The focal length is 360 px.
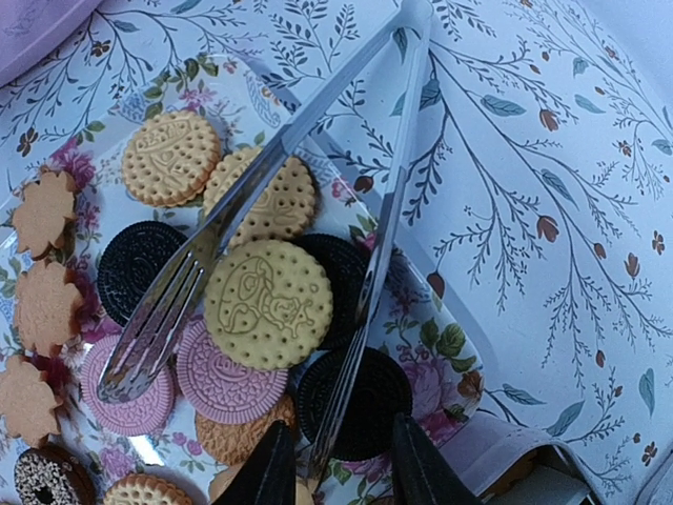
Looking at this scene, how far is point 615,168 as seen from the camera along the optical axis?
0.609ft

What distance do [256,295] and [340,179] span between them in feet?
0.189

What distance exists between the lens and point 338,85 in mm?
170

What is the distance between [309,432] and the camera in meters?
0.124

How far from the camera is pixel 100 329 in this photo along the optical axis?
13.3cm

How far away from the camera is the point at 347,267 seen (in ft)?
0.455

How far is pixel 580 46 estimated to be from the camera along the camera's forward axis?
21.2 centimetres

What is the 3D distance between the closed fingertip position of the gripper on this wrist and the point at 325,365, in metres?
0.038

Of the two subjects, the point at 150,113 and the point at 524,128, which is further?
the point at 524,128

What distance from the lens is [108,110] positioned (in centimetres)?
14.4

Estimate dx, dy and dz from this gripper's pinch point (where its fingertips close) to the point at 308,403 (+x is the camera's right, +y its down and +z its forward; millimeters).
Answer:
(-12, 5, 33)

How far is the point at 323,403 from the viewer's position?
127mm

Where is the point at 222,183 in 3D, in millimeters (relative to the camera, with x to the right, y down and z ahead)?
(-48, -28, 142)

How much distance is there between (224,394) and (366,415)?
2.12 inches

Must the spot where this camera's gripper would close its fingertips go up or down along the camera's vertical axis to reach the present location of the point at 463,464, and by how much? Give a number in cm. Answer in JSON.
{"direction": "down", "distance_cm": 2.1}

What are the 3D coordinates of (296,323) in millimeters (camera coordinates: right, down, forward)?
(-15, 26, 123)

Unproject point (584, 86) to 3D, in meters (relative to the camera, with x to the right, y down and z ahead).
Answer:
(0.180, -0.119, 0.200)

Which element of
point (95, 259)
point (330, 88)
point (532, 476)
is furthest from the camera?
point (330, 88)

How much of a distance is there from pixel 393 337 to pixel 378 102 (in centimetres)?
11.7

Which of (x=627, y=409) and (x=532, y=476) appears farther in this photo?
(x=627, y=409)

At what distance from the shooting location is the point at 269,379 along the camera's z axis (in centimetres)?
12.4

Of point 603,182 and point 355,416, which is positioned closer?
point 355,416

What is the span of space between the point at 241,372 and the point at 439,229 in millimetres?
106

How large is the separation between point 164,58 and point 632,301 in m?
0.315

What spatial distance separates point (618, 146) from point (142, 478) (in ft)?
1.102

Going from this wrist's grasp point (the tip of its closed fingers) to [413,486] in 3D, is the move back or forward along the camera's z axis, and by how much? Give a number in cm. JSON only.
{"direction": "back", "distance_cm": 3.2}

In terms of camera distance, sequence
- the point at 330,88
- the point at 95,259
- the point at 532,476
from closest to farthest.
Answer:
the point at 532,476 < the point at 95,259 < the point at 330,88
